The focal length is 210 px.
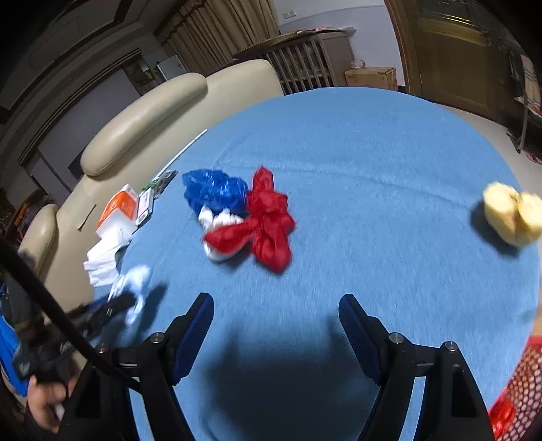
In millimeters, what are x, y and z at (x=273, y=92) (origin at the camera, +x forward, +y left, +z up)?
(782, 4, 670)

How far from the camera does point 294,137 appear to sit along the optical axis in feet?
1.138

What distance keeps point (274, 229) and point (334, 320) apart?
0.092 m

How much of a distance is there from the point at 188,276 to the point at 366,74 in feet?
7.055

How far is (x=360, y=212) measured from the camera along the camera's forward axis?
19.7cm

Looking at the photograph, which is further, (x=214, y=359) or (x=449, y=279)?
(x=214, y=359)

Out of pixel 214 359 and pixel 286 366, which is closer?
pixel 286 366

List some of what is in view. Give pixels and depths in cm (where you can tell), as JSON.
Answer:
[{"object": "blue plastic bag", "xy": [213, 191], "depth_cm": 22.3}, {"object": "yellow crumpled scrap", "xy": [512, 216]}, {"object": "red plastic bag", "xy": [268, 220], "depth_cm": 18.7}, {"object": "white wad", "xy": [218, 220], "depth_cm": 21.0}, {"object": "red mesh basket", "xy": [521, 389]}]

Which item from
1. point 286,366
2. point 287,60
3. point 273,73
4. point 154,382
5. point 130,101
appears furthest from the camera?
point 130,101

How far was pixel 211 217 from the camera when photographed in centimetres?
22.5

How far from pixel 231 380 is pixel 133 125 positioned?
0.689m

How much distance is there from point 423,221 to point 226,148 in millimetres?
418

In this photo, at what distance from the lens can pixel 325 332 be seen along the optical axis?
0.472ft

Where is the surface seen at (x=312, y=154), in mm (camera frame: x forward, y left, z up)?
(291, -58, 127)

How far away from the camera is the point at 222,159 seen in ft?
1.321

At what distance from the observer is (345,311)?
0.104m

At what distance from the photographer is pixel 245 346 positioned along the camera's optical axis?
0.160 metres

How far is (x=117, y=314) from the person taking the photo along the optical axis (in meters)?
0.172
